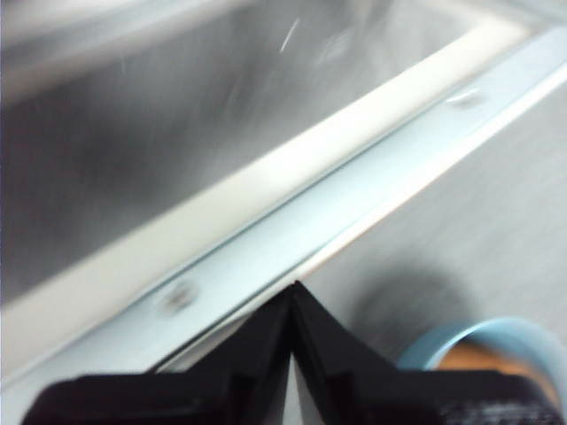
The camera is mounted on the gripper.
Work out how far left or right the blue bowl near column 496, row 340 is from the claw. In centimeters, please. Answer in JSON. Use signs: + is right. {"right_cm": 13.0}
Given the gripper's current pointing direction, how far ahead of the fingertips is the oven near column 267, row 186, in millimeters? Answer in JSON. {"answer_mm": 35}
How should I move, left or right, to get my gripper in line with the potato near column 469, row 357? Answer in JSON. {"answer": "right"}
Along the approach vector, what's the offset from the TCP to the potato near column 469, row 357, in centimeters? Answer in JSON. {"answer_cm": 9.6}
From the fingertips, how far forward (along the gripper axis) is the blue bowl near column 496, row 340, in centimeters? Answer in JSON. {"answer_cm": 10.7}
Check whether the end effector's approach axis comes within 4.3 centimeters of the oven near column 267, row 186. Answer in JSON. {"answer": true}
